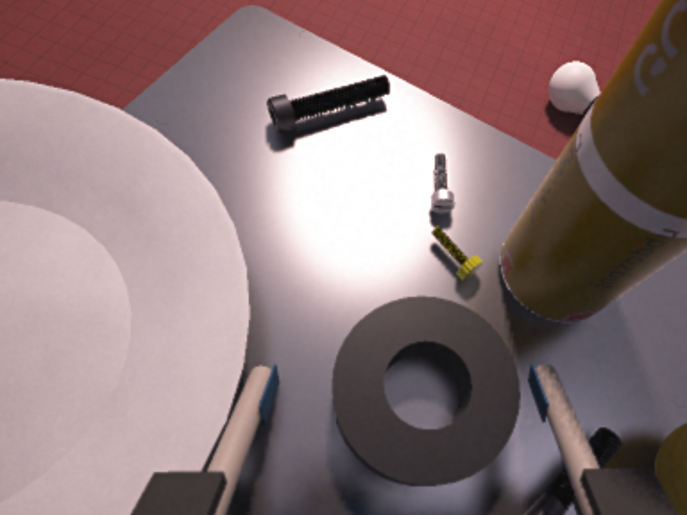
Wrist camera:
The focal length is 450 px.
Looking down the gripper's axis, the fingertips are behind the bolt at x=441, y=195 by 6.8 cm.
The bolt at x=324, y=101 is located 13.5 cm from the end effector's fingertips.
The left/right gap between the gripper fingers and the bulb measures 8.7 cm to the right.
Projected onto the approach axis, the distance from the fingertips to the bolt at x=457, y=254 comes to 4.8 cm.
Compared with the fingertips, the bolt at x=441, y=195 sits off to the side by 1.7 cm to the right.
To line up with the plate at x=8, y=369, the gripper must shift left.
